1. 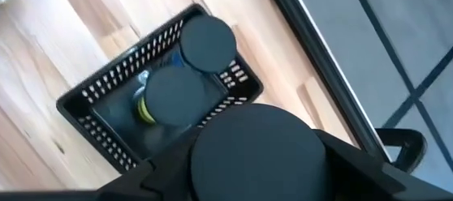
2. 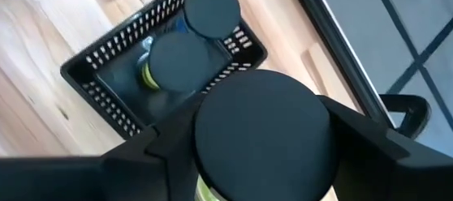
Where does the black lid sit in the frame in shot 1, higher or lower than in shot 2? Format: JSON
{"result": "lower"}
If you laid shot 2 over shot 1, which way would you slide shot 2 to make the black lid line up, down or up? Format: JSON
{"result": "down"}
